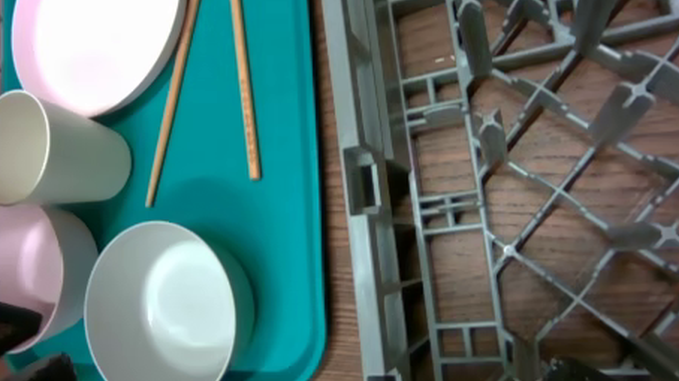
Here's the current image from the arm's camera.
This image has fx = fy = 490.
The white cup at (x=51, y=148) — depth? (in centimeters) Roughly 29.3 cm.
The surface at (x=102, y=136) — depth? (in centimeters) Roughly 34.5 cm.
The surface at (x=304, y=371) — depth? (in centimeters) Roughly 29.2 cm.
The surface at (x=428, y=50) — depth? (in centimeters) Roughly 30.7 cm.
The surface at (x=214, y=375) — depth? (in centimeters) Roughly 30.4 cm.
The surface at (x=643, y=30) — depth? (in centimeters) Roughly 25.9 cm.
